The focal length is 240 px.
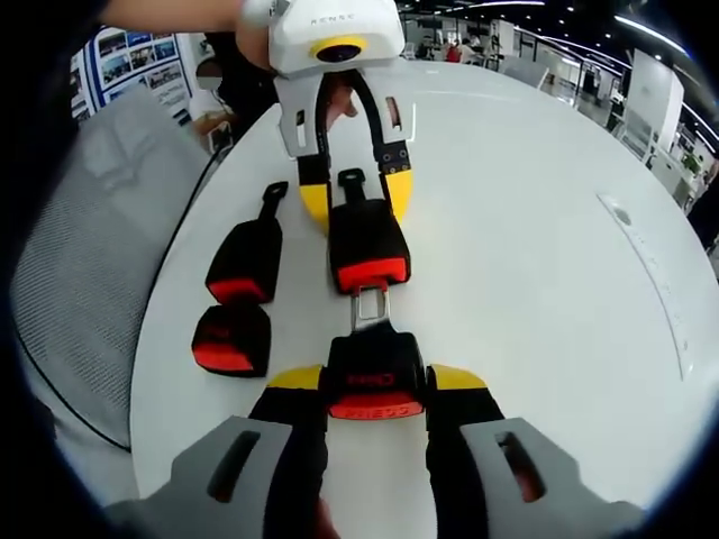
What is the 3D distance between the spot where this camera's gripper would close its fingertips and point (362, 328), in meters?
0.031

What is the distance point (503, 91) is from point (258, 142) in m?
0.726

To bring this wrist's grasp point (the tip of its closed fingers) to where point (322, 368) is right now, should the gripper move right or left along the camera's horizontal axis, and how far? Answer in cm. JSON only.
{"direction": "left", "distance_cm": 2.5}

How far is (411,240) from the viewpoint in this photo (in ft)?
0.636

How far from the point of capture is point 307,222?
21.7 centimetres

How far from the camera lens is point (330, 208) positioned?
18.4 cm

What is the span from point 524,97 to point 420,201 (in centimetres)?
73.3

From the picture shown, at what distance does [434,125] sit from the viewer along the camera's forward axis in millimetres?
350

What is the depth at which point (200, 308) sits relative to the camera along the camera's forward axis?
0.550ft

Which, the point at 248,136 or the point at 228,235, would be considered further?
the point at 248,136

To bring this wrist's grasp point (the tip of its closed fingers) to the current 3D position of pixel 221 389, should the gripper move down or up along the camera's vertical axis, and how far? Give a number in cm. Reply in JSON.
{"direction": "down", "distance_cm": 2.3}

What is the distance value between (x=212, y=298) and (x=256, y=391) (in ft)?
0.308

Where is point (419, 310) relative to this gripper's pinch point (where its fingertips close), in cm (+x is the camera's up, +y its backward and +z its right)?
(3.3, -3.0, 3.1)

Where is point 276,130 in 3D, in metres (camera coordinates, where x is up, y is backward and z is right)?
(0.279, -0.404, -0.185)

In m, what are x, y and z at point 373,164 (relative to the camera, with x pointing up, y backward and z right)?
(0.126, -0.273, 0.007)

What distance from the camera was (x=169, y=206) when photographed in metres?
0.254

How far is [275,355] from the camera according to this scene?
14.2 cm

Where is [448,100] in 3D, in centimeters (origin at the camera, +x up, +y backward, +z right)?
(41.1, -45.7, 20.0)

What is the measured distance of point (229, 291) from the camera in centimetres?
14.7

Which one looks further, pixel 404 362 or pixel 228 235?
pixel 228 235

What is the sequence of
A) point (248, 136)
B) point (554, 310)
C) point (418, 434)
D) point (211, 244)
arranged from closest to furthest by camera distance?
point (418, 434)
point (554, 310)
point (211, 244)
point (248, 136)

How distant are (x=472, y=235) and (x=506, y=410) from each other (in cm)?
14.4

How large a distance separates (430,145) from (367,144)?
91 millimetres

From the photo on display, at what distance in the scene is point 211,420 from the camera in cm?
11.2

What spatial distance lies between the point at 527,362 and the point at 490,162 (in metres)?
0.261

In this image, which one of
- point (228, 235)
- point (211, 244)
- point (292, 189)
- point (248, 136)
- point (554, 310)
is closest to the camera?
point (554, 310)

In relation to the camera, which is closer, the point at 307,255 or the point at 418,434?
the point at 418,434
